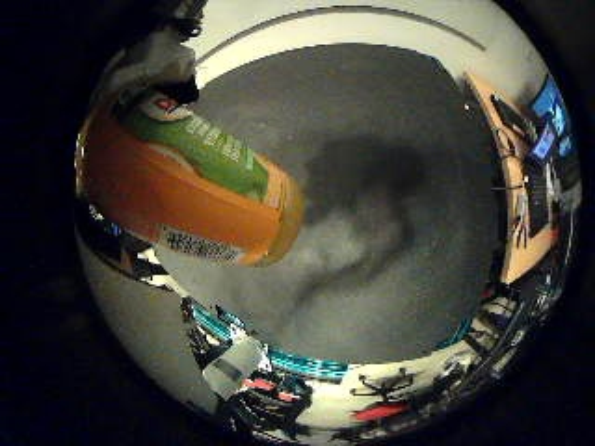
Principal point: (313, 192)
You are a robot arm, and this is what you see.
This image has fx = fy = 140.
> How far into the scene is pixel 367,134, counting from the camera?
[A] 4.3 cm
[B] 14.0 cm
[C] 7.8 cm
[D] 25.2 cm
[D]
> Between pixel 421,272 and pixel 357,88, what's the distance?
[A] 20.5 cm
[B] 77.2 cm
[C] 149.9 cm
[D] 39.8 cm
[D]
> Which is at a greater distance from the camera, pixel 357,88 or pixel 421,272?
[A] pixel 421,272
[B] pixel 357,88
[B]
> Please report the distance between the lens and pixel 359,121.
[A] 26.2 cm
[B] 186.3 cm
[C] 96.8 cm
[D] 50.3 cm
[A]
